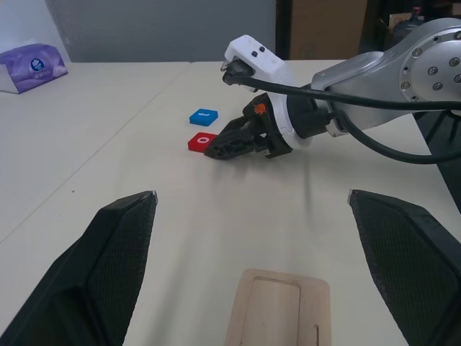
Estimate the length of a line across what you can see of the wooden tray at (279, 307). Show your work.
Actual size ≈ 6.2 cm
Endpoints: (233, 307), (329, 307)
Size in the image = 329 − 233 = 96 px
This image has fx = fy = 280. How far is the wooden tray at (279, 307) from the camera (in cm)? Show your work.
Distance = focal length × actual size / size in the image = 280 × 6.2 / 96 = 18.1 cm
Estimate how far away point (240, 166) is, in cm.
31.5
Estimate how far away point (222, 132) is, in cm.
31.3
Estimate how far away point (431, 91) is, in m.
0.202
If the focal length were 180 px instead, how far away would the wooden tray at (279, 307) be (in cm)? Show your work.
Distance = focal length × actual size / size in the image = 180 × 6.2 / 96 = 11.6 cm
